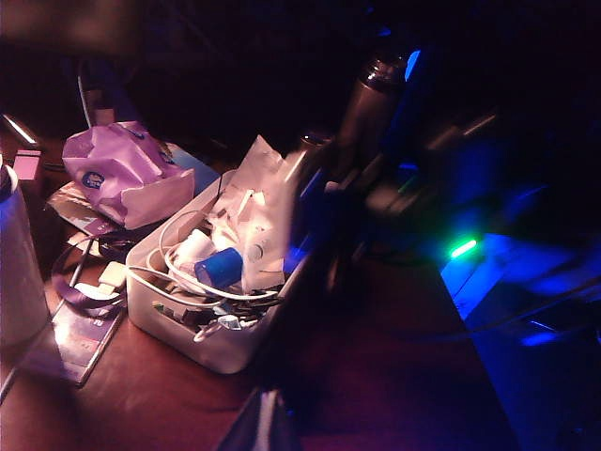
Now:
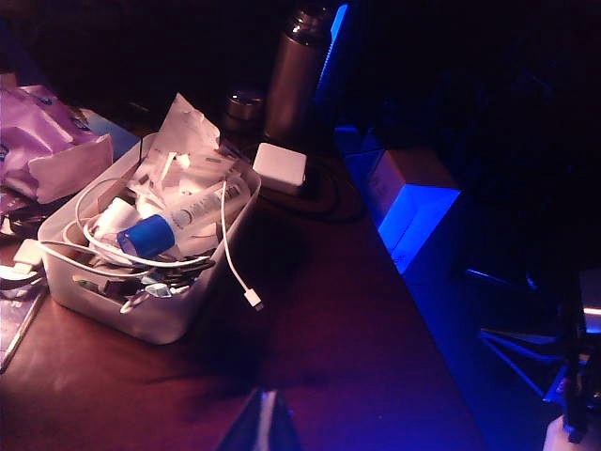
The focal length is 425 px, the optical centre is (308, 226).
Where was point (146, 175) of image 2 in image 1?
[224, 209]
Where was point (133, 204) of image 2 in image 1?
[209, 235]
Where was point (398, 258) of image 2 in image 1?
[459, 305]
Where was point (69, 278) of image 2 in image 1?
[148, 303]
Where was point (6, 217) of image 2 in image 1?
[95, 240]
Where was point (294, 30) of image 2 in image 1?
[369, 77]
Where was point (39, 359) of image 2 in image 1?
[114, 377]
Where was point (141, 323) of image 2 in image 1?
[208, 352]
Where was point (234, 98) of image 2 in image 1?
[305, 138]
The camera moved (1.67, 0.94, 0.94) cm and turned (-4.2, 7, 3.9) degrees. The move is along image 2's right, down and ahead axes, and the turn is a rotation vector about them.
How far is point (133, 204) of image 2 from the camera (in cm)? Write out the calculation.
Same point in image 1: (209, 235)
Lens distortion: small
Corrected for the turn = (209, 235) rotated by (4.2, -7, -3.9) degrees = (152, 212)
Parallax in x = 152 - 133 = 19 px
Pixels from centre = 152 - 308 = -156 px
Depth = (focal length · move right - pixels from centre · move ahead) / parallax = (425 · 1.67 - (-156) · 0.94) / 19 = (709.75 - (-146.64)) / 19 = 856.39 / 19 = 45.1 cm
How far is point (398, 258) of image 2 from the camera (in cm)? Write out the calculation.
Same point in image 1: (459, 305)
Lens distortion: small
Corrected for the turn = (459, 305) rotated by (4.2, -7, -3.9) degrees = (405, 263)
Parallax in x = 405 - 398 = 7 px, too small to triangulate
Depth ≈ 82.9 cm
